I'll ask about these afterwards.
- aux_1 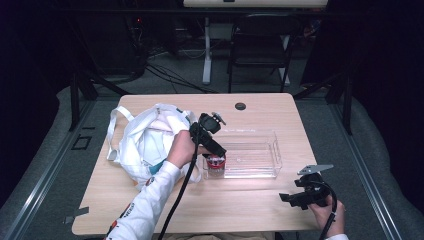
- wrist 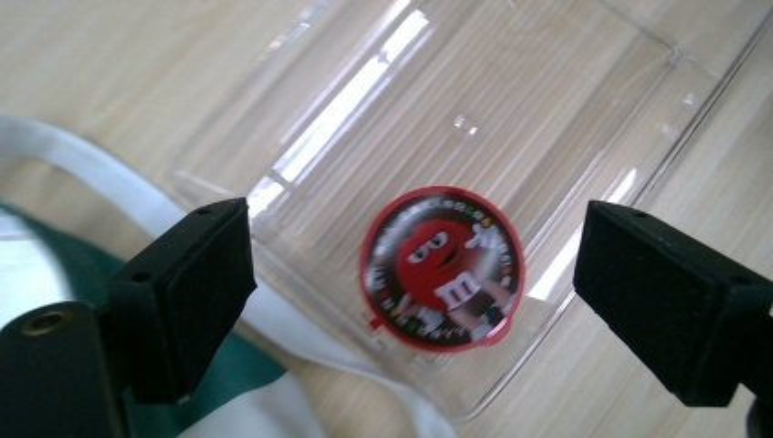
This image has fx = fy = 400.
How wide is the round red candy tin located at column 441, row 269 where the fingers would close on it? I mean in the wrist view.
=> Roughly 6.4cm
